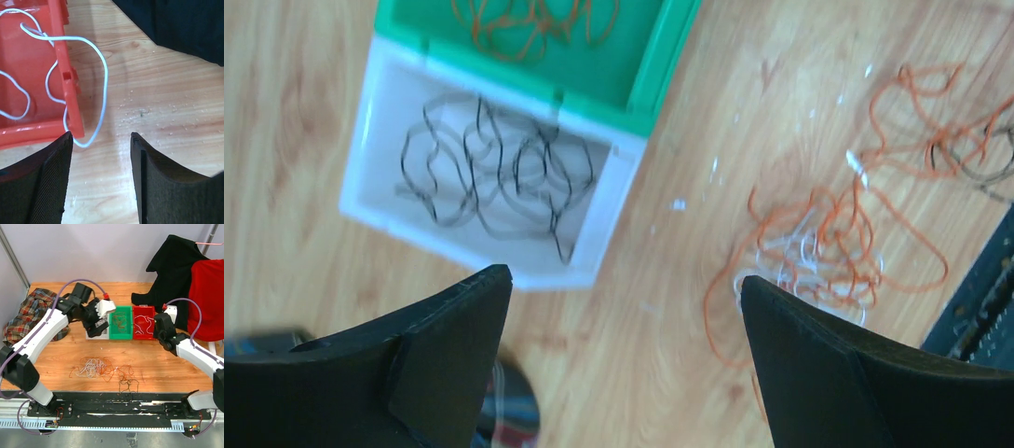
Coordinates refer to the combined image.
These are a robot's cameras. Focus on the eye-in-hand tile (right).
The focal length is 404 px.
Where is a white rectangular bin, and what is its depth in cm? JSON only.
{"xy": [611, 215], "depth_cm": 29.7}
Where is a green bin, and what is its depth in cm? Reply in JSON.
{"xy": [662, 65], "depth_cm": 26.8}
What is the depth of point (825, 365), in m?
0.09
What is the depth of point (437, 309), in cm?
9.9
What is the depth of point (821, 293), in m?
0.32
